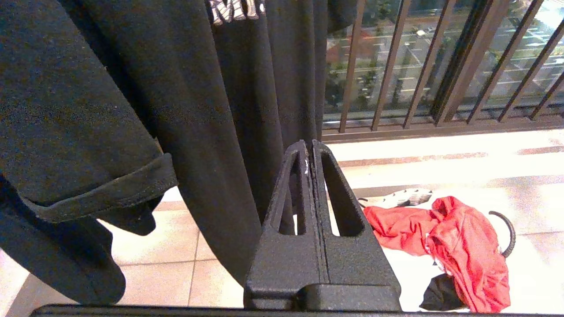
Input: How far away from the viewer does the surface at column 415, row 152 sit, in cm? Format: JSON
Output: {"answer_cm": 111.5}
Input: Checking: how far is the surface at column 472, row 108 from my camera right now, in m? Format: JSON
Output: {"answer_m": 1.129}
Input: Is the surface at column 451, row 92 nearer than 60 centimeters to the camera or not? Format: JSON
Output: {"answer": false}
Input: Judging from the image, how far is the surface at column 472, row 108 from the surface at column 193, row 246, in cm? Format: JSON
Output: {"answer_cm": 126.9}
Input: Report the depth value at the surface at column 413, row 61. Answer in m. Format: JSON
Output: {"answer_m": 0.976}
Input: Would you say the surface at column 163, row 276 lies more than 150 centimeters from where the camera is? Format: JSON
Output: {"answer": false}
